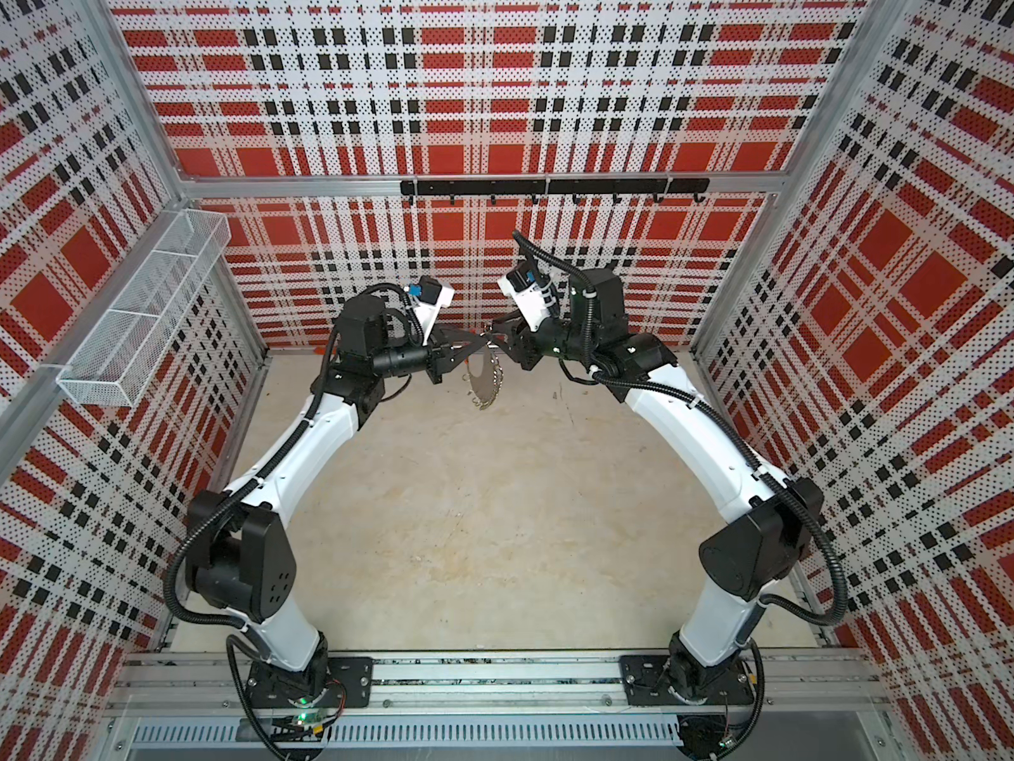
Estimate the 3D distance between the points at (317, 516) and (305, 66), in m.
0.819
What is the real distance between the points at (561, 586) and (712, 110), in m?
0.907
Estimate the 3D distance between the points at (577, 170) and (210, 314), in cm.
86.5
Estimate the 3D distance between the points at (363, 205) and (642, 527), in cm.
87.4
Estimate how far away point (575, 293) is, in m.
0.597
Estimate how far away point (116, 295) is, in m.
0.730
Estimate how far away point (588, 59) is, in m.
0.776
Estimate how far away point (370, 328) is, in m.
0.622
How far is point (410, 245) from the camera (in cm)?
106.2
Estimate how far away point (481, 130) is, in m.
0.861
